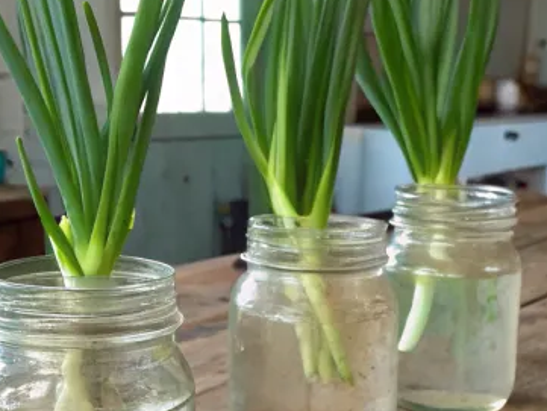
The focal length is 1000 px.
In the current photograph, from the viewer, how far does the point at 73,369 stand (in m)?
0.51

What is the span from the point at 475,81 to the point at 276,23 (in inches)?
10.4

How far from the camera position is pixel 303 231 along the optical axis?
68cm

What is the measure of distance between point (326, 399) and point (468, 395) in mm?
216

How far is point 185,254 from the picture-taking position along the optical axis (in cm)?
389

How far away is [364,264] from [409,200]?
0.17m

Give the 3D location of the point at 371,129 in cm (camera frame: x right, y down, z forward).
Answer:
(40, -31, 411)

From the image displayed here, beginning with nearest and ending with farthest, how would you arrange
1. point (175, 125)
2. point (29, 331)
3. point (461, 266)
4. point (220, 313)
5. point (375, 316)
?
1. point (29, 331)
2. point (375, 316)
3. point (461, 266)
4. point (220, 313)
5. point (175, 125)

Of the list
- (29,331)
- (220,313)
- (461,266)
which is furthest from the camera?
(220,313)

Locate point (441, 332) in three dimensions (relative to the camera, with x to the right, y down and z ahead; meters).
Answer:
(0.14, 0.11, 0.83)

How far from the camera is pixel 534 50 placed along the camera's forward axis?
246 inches

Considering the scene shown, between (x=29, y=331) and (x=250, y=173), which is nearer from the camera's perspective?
(x=29, y=331)

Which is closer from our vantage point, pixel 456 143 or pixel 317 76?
pixel 317 76

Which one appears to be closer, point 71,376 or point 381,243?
point 71,376

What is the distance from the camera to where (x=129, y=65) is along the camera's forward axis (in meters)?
0.56

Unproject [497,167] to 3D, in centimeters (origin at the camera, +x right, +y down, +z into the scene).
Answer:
(100, -17, 451)

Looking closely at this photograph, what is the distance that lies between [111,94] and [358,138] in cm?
359

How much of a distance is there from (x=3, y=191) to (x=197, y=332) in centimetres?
139

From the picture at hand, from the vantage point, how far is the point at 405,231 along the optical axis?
83cm

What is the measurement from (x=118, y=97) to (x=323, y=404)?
9.9 inches

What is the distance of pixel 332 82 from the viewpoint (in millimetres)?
690

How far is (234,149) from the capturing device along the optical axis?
405 centimetres

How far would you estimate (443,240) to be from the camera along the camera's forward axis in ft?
2.72
